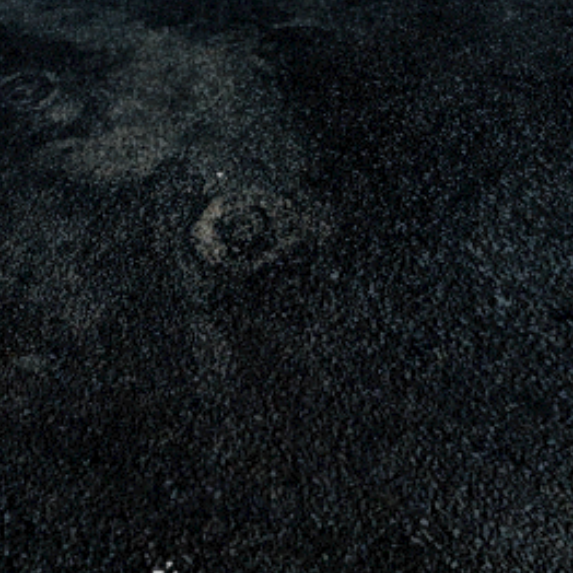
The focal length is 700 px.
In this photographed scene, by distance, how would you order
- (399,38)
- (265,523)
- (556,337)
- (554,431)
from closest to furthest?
(265,523) → (554,431) → (556,337) → (399,38)

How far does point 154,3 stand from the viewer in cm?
257

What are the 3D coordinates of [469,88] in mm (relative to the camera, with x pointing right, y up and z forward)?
(520, 594, 2140)

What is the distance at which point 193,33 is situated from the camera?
241cm

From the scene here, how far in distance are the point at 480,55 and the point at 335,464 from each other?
1430mm

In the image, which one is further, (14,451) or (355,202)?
(355,202)

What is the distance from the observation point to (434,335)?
159 cm

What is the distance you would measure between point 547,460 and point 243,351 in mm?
571

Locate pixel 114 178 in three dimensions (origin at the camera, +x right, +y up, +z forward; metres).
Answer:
(-0.49, 0.31, 1.91)

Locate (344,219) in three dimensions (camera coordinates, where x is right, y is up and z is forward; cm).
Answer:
(13, 18, 180)

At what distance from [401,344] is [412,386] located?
10 centimetres

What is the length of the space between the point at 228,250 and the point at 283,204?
21cm

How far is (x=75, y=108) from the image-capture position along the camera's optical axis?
213 cm

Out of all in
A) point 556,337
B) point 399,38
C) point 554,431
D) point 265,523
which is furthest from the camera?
point 399,38

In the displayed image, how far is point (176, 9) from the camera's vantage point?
2528mm

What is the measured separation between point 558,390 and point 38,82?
176 cm

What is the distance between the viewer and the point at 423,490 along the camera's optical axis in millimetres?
1382

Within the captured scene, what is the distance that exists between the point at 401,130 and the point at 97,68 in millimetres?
1041

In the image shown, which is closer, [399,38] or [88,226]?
[88,226]

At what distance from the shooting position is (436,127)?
2.03 metres

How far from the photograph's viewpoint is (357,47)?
7.57ft

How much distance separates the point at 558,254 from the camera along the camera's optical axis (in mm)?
1729

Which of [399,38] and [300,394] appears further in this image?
[399,38]
